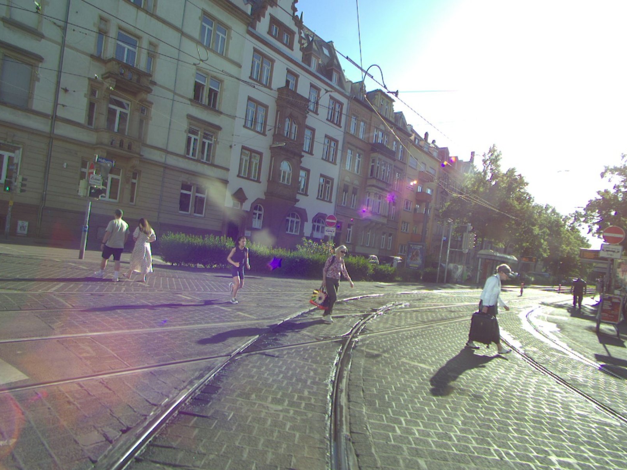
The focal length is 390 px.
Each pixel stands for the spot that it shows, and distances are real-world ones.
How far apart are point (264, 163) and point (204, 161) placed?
18.9ft

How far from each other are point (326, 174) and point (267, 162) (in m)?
8.05

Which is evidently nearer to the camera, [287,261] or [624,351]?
[624,351]

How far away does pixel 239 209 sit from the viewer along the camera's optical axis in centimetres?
3127

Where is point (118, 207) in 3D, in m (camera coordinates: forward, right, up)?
(23.69, -12.05, 1.64)

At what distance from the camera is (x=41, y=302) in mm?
7187

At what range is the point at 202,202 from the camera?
31486 mm

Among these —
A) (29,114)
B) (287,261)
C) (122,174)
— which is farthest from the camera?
(122,174)

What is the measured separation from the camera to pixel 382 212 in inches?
1808

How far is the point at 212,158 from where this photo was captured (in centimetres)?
2886

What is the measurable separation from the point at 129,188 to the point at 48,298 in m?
18.1

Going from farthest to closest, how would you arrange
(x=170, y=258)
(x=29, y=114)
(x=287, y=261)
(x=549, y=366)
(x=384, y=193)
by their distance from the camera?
(x=384, y=193), (x=29, y=114), (x=287, y=261), (x=170, y=258), (x=549, y=366)

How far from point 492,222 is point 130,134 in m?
41.1

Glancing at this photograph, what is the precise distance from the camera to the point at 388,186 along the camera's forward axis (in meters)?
46.4

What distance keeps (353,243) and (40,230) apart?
30.2 meters

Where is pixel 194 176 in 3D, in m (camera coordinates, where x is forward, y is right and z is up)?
(27.74, -8.54, 4.02)

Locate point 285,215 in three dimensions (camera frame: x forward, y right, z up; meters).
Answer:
(34.49, -2.55, 1.69)

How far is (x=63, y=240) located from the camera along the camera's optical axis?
21434 millimetres

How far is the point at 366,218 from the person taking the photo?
44.1 meters

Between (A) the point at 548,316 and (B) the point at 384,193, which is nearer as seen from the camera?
(A) the point at 548,316

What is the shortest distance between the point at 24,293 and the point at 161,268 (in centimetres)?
904

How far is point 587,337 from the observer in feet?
41.2

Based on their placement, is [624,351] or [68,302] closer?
[68,302]
